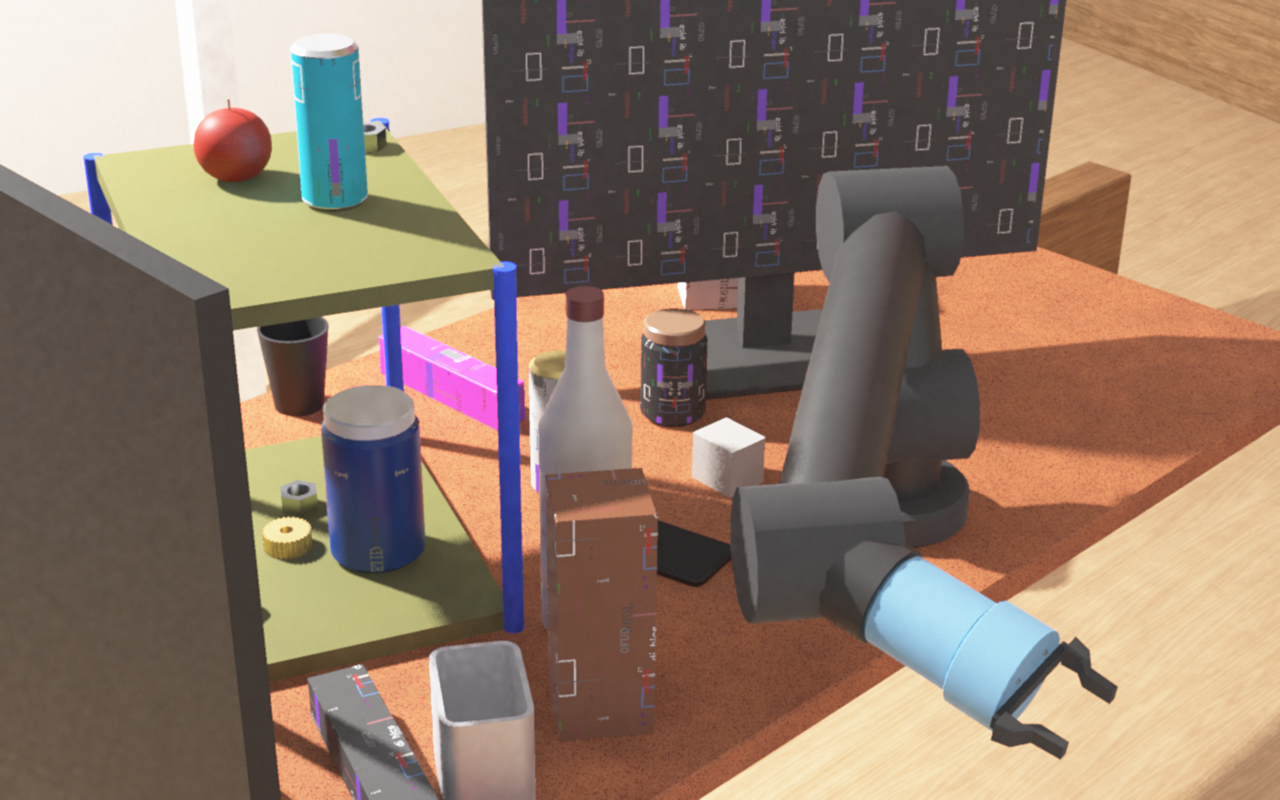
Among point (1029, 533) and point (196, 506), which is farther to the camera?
point (1029, 533)

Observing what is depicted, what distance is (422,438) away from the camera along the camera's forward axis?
185.6 cm

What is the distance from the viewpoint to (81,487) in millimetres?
1099

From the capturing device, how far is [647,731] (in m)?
1.442

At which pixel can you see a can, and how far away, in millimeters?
(329,122), 1469 millimeters

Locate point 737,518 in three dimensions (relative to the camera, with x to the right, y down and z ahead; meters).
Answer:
(0.073, 0.089, 1.402)

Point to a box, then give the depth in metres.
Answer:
(450, 377), 1.896 metres

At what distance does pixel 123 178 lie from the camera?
1.569m

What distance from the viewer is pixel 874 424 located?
145.6cm

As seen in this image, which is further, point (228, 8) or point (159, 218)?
point (228, 8)

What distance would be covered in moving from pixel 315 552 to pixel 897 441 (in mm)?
521

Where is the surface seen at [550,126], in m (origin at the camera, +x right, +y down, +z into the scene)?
(-0.088, -0.270, 1.841)

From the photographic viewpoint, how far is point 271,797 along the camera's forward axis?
107.8 centimetres

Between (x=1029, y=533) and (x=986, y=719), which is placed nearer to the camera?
(x=986, y=719)

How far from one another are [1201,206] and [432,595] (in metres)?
3.544

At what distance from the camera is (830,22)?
1.859 meters

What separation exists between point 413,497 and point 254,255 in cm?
27.2

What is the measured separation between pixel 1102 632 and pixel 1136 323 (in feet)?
3.452

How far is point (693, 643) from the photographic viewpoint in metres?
1.551
